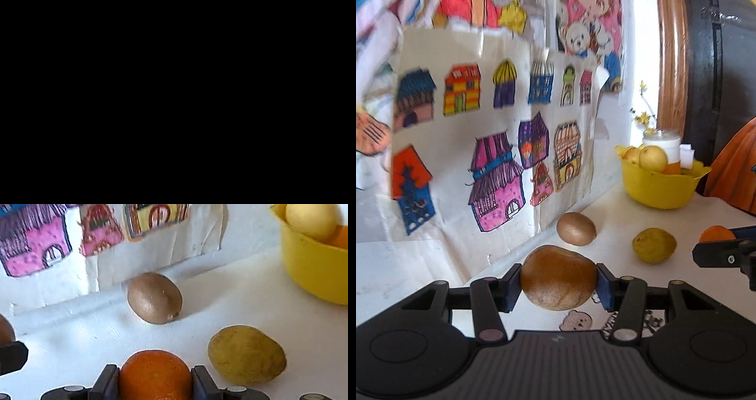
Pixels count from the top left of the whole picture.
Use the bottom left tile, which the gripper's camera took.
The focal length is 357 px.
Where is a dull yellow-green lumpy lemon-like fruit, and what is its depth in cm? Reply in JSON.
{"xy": [247, 355], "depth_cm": 29.7}
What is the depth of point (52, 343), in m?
0.378
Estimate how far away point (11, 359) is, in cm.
19.8
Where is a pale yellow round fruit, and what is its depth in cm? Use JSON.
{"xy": [311, 213], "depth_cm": 33.9}
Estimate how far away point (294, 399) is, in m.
0.303
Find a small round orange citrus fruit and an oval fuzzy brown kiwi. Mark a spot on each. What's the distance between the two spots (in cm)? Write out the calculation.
Small round orange citrus fruit: pixel (156, 385), depth ≈ 12.9 cm
Oval fuzzy brown kiwi: pixel (154, 298), depth ≈ 37.9 cm
Gap in the image plane ≈ 2.6 cm
Depth gap = 37.9 - 12.9 = 25.0 cm
Total distance = √(gap in the image plane² + depth gap²) = √(2.6² + 25.0²) = 25.1 cm
